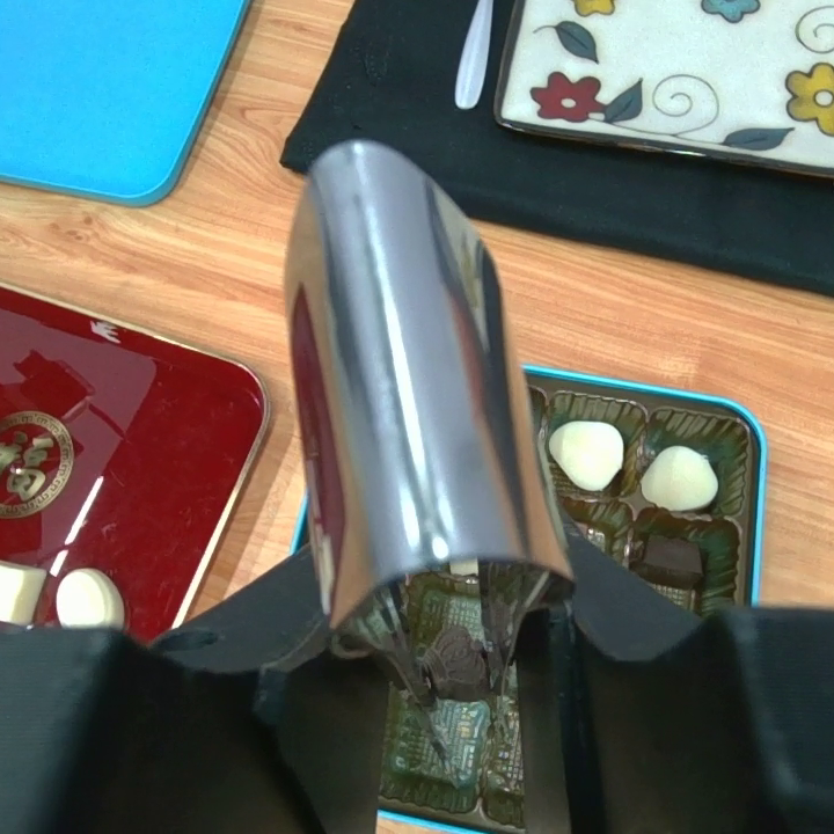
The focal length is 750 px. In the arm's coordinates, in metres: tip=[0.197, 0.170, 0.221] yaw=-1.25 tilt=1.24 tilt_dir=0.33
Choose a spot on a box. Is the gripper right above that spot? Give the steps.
Box: at (746, 455)
Where the gripper would land: (474, 607)
Gap right in the picture ≈ 0.114 m
Gap up in the picture ≈ 0.054 m
Picture right, in the arm's axes = (cos(yaw), sin(yaw)) = (cos(-1.25), sin(-1.25)) = (0.315, -0.949)
Picture up, in the arm's axes = (-sin(yaw), cos(yaw)) = (0.949, 0.315)
Move = gap right × picture right + gap up × picture up = 0.114 × (0.315, -0.949) + 0.054 × (0.949, 0.315) = (0.087, -0.091) m
New position = tip + move = (0.197, 0.170) + (0.087, -0.091) = (0.284, 0.079) m
Distance to move = √(0.087² + (-0.091)²) = 0.126 m
Lined up (within 0.02 m)? 0.126 ≥ 0.02, so no
